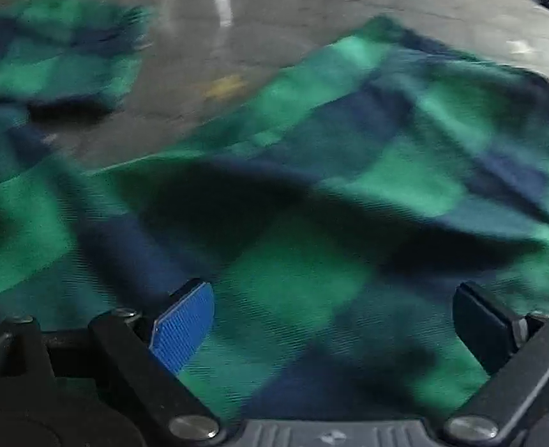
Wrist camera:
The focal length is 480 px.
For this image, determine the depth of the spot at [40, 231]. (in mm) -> 162
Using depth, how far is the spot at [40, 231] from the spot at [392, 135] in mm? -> 165
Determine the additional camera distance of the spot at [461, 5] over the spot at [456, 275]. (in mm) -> 168
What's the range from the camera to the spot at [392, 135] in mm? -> 224
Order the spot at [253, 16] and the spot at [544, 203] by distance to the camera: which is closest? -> spot at [544, 203]
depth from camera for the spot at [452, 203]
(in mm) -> 198
